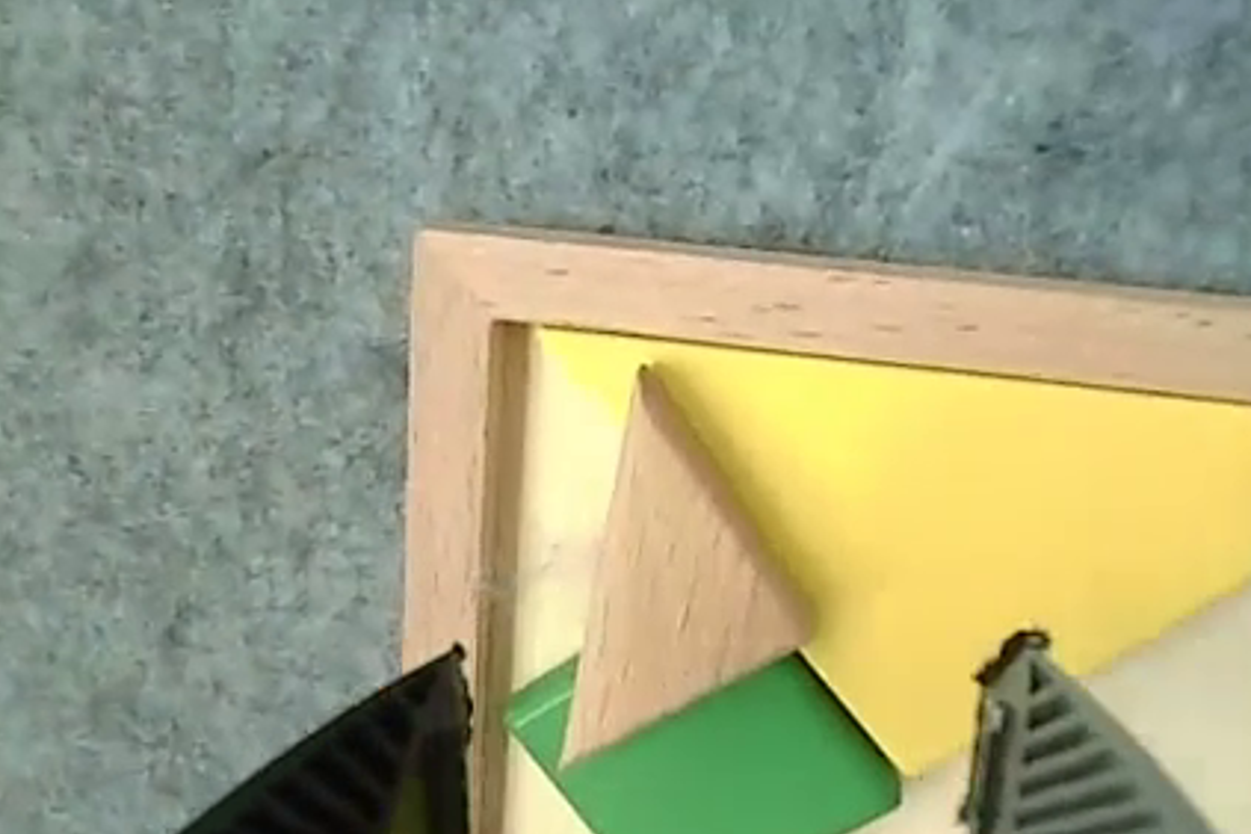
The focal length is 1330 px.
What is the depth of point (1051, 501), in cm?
14.2
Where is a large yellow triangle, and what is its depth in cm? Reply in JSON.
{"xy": [1048, 501], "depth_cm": 14.2}
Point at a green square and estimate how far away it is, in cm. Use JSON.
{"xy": [723, 791], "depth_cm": 16.2}
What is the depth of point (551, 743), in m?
0.164
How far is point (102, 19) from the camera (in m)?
0.154
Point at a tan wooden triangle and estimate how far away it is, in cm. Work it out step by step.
Location: (678, 590)
Opposite edges: (601, 563), (799, 595)
Apparent size = sqrt((799 - 601)^2 + (595 - 563)^2) = 201 px
Actual size ≈ 2.3 cm
Depth = focal length * actual size / apparent size = 1330 * 2.3 / 201 = 15.2 cm
